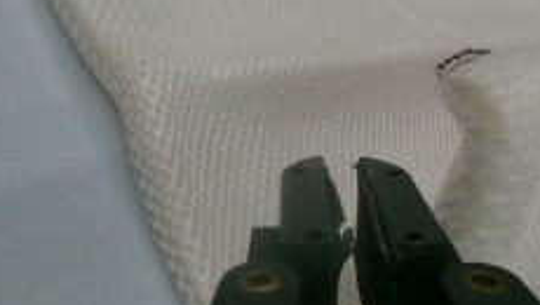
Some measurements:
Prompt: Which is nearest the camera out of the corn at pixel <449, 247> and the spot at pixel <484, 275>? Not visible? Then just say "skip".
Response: skip

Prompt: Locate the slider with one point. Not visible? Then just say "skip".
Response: skip

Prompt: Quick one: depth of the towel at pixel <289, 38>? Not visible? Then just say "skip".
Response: ~23.0 cm

